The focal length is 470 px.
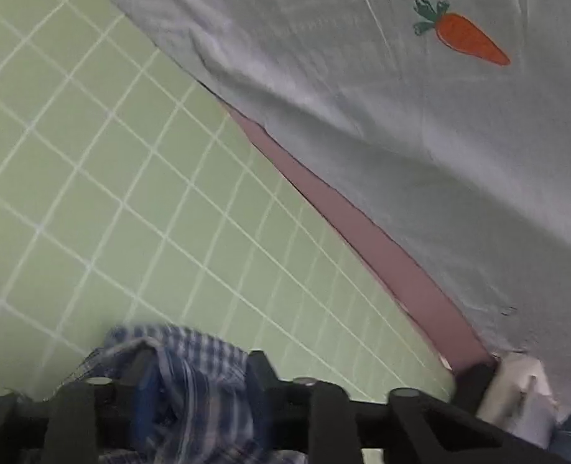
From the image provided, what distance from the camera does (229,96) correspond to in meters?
0.321

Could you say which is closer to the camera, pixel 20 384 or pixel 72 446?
pixel 72 446

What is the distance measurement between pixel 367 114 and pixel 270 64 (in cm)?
9.1

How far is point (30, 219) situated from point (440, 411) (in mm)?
189

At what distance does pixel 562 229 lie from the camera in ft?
1.415

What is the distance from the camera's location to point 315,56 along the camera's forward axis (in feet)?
1.090

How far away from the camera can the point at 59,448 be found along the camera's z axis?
0.064 metres

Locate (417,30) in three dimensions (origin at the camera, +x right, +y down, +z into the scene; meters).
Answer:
(0.098, -0.142, 0.299)

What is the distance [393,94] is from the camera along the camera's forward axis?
34.9 cm

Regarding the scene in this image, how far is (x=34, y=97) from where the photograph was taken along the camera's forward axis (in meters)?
0.200

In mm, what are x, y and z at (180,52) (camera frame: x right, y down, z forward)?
(-66, -121, 289)

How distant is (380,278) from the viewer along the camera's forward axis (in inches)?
18.41

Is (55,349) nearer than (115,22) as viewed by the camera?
Yes

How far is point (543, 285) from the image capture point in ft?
1.715

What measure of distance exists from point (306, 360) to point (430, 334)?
0.282 metres

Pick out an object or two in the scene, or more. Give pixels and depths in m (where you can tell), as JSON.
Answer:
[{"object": "pink strip", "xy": [359, 223], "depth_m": 0.445}, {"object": "blue-and-white plaid garment", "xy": [179, 348]}]

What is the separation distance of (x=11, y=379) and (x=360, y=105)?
31.8 centimetres

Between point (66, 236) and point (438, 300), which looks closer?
point (66, 236)
